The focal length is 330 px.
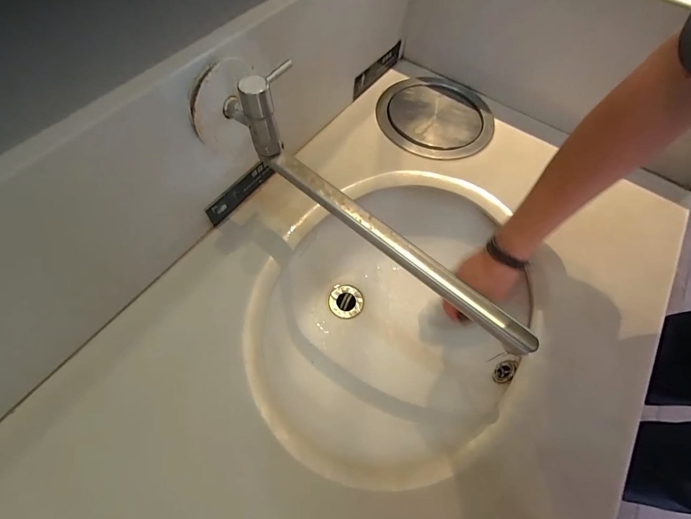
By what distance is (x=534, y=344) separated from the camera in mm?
296

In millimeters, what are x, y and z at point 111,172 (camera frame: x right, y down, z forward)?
(-231, -85, 325)

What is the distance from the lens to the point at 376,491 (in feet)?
1.057

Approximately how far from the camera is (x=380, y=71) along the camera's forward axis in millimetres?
597

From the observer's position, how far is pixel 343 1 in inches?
16.32

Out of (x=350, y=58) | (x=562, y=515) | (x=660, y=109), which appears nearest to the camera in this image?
(x=660, y=109)

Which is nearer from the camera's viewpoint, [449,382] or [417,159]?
[449,382]

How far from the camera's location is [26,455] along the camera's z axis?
31.2cm

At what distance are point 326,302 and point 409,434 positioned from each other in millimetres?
242

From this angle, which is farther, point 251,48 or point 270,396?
point 270,396

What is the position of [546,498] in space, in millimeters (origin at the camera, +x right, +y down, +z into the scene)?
(195, 232, 320)

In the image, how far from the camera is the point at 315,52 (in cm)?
44.0

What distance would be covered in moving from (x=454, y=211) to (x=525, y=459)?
324 mm

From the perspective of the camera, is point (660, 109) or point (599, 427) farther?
point (599, 427)

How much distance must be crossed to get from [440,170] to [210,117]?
1.118 feet

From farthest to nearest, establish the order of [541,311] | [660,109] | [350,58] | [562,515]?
1. [350,58]
2. [541,311]
3. [562,515]
4. [660,109]

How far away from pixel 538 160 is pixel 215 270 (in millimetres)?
526

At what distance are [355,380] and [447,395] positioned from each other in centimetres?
12.9

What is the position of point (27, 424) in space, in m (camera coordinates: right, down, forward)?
(-0.313, 0.162, 0.324)

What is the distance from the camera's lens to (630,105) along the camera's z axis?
0.962 feet

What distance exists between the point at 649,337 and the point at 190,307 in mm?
564

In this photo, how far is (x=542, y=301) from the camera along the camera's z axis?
0.426 meters

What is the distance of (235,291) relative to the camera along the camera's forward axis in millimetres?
433
